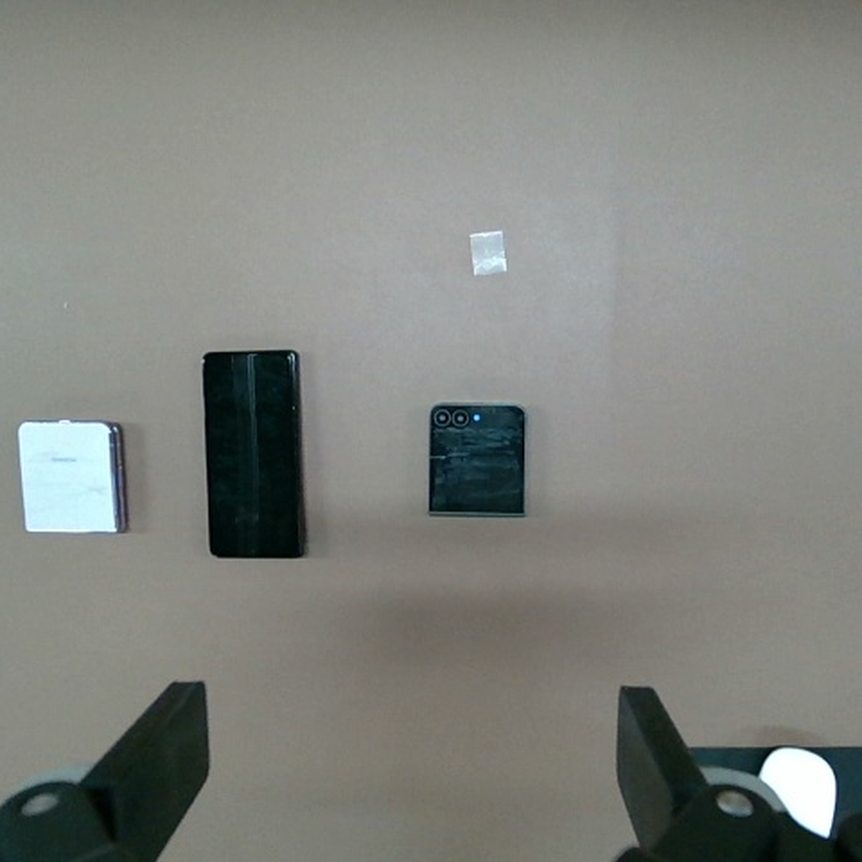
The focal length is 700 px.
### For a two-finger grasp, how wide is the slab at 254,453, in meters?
Roughly 0.073 m.

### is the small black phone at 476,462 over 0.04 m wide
Yes.

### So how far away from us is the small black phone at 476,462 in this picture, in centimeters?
Roughly 51.9 cm.

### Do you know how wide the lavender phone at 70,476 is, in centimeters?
Roughly 8.0 cm.

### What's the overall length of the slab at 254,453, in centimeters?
Roughly 15.6 cm.

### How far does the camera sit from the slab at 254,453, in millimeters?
Roughly 524 mm.

